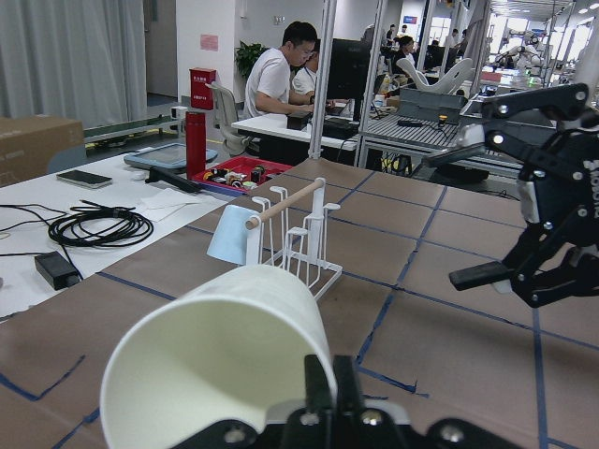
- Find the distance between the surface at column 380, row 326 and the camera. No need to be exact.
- approx. 0.68 meters
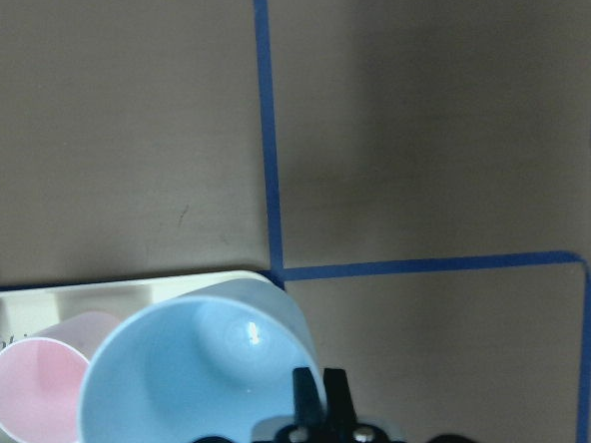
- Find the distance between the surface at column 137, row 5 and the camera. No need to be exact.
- approx. 0.36 meters
